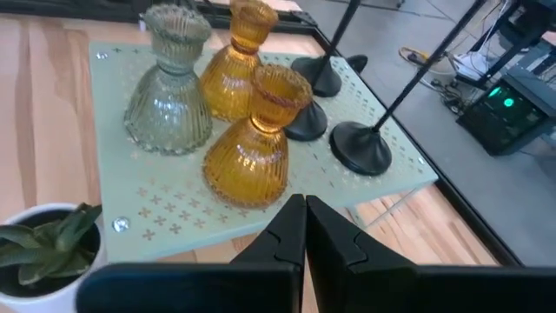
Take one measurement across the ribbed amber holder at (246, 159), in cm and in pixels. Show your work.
True size ≈ 10.1 cm
Opposite edges: (230, 202), (295, 72)
Apparent size = sqrt((295 - 230)^2 + (202 - 72)^2) = 145 px
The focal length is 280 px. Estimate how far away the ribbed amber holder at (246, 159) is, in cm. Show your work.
Depth = focal length * true size / apparent size = 280 * 10.1 / 145 = 19.5 cm
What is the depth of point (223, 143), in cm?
20.0
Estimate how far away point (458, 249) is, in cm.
44.4
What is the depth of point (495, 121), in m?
2.49
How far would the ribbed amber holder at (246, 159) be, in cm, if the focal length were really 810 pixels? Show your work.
Depth = focal length * true size / apparent size = 810 * 10.1 / 145 = 56.4 cm
